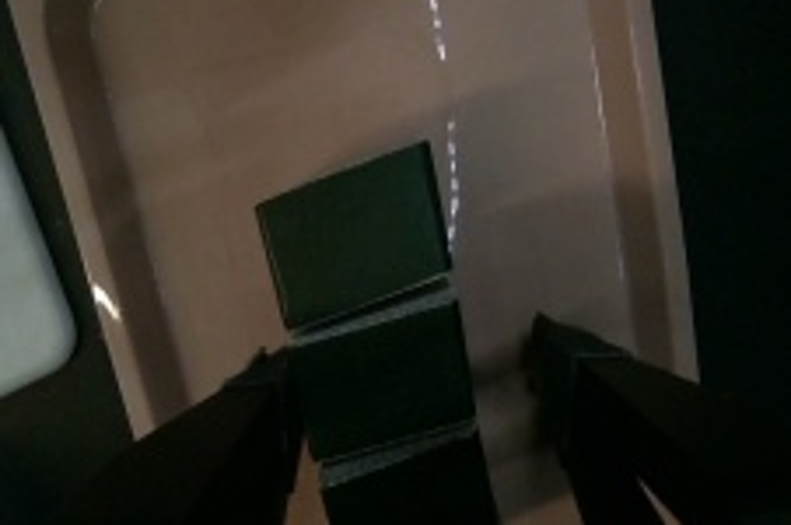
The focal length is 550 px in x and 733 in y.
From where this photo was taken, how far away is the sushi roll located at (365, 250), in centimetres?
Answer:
12.2 centimetres
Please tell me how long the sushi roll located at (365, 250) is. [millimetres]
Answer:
39 millimetres
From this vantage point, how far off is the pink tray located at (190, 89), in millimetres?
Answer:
144 millimetres
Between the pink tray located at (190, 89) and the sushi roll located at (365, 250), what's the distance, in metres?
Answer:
0.062 metres
